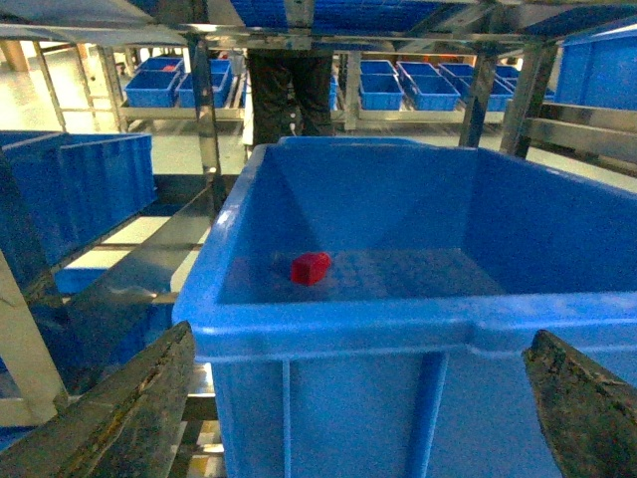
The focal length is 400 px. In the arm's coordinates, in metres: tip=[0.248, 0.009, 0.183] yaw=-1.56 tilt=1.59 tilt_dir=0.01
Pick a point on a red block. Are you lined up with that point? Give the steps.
Red block: at (310, 267)
Spot straight below the gripper: below the image
Error right in the image ≈ -0.035 m
Error up in the image ≈ 0.379 m
Image right, in the arm's axes = (cos(yaw), sin(yaw)) = (cos(-1.56), sin(-1.56)) = (0.011, -1.000)
Image up, in the arm's axes = (-sin(yaw), cos(yaw)) = (1.000, 0.011)
Move = error right · image right + error up · image up = -0.035 · (0.011, -1.000) + 0.379 · (1.000, 0.011) = (0.379, 0.039) m
Target = tip + move = (0.248, 0.009) + (0.379, 0.039) = (0.627, 0.048) m
Distance to move = √(0.379² + 0.039²) = 0.381 m
Lined up (within 0.02 m)? 0.381 ≥ 0.02, so no
